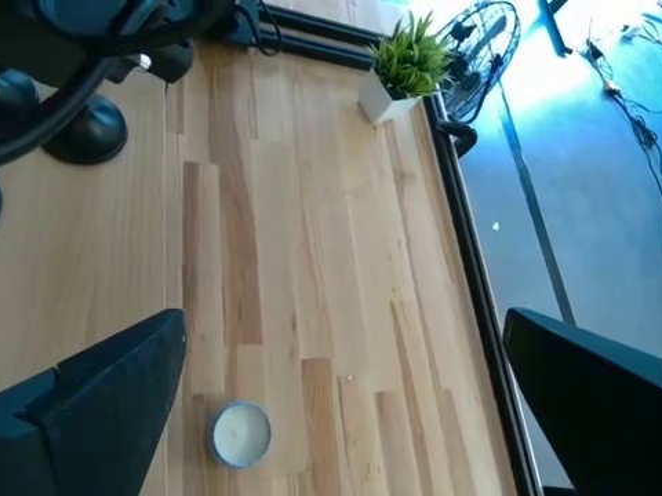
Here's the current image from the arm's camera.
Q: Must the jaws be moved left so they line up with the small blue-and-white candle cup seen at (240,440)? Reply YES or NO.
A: YES
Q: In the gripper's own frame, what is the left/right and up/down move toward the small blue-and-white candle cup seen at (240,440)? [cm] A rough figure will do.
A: 8 centimetres left, 28 centimetres down
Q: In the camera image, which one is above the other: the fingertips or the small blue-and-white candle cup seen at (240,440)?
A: the fingertips
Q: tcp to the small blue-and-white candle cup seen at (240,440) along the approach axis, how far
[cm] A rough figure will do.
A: 25 centimetres
